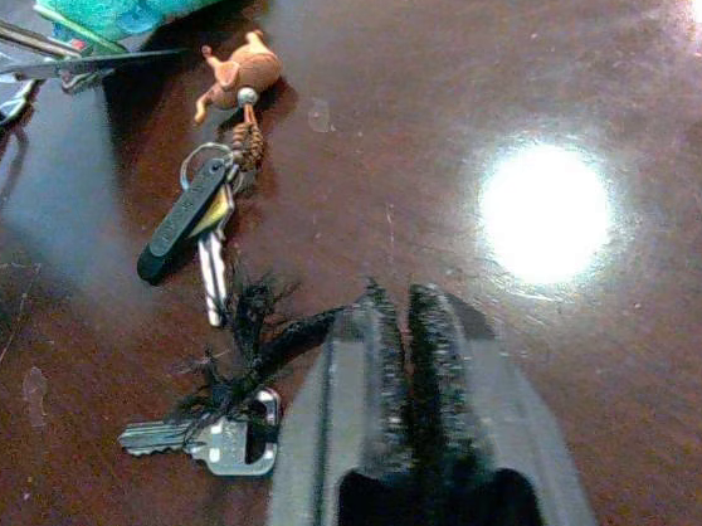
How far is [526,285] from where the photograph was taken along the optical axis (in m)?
0.123

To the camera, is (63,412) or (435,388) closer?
(435,388)

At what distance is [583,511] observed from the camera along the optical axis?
0.211 ft

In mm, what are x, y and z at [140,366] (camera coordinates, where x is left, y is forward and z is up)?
(61, 147, -30)

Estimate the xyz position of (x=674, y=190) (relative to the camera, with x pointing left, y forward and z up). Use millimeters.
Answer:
(-78, 121, 17)

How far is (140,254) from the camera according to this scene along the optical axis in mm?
173

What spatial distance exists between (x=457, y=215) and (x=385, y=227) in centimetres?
2.0

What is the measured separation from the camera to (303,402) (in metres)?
0.080

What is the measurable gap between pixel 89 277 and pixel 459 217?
0.129 metres

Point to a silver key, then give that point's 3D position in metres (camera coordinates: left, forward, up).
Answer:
[209,438], at (0.034, 0.123, -0.042)

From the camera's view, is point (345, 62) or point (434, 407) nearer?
point (434, 407)

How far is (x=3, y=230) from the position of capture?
216mm

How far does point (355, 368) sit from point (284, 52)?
0.160 m

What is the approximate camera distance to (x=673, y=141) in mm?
127

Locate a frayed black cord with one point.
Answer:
[259,347]

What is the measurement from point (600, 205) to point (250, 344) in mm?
96

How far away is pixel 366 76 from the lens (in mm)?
179

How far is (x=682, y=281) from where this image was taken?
11.1 centimetres

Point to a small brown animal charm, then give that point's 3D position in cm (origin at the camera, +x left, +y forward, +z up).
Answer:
(240, 72), at (4.0, 18.0, 6.9)

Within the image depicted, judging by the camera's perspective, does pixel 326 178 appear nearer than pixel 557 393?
No
